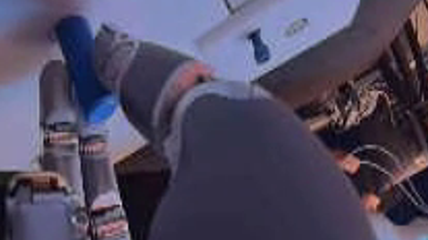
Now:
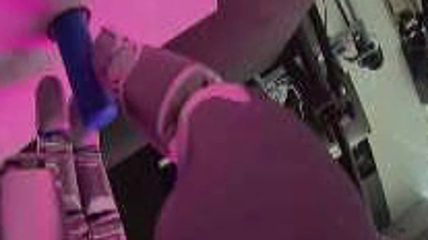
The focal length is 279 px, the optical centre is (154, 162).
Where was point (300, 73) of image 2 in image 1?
[395, 79]
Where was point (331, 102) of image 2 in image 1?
[421, 105]
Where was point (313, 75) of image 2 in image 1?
[407, 82]
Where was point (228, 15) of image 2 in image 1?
[355, 27]
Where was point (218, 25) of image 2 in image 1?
[347, 33]
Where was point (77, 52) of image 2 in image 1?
moved
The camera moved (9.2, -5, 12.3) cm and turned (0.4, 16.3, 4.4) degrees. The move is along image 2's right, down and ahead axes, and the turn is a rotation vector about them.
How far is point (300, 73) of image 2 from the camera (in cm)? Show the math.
Match in image 1: (395, 79)
Lens distortion: too large to triangulate
Depth by eye: about 58.0 cm
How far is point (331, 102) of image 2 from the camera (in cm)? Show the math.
Match in image 1: (421, 105)
Lens distortion: too large to triangulate
Depth by eye: about 52.9 cm
